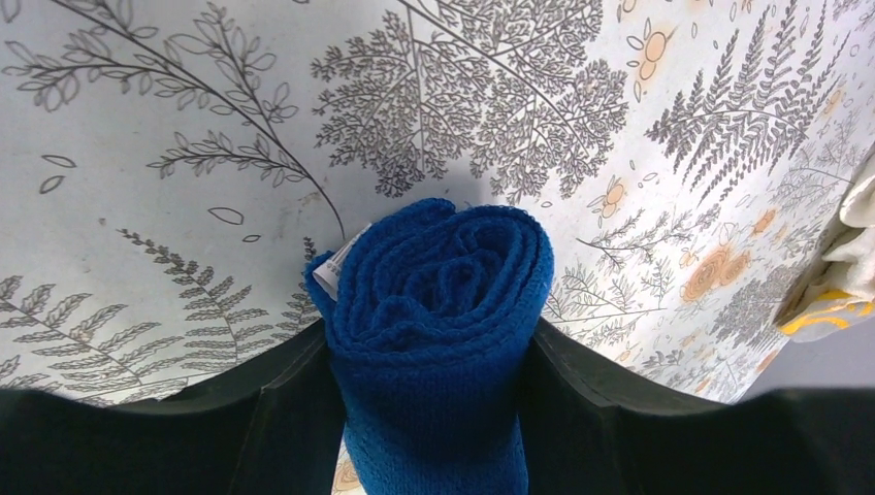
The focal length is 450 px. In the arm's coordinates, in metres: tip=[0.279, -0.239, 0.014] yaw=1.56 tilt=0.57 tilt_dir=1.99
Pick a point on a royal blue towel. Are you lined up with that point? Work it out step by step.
Royal blue towel: at (432, 314)
Spot straight below the gripper: (431, 310)
Offset right in the image ≈ -0.011 m
Offset up in the image ≈ 0.023 m
Image right, in the arm's axes = (cos(yaw), sin(yaw)) = (cos(1.56), sin(1.56)) = (0.011, 1.000)
Image up, in the arm's axes = (-sin(yaw), cos(yaw)) = (-1.000, 0.011)
Move = offset right × image right + offset up × image up = -0.011 × (0.011, 1.000) + 0.023 × (-1.000, 0.011) = (-0.023, -0.011) m
New position = tip + move = (0.279, -0.239) + (-0.023, -0.011) = (0.256, -0.250) m
Distance to move = √((-0.023)² + (-0.011)²) = 0.025 m
Lined up (within 0.02 m)? 0.025 ≥ 0.02, so no
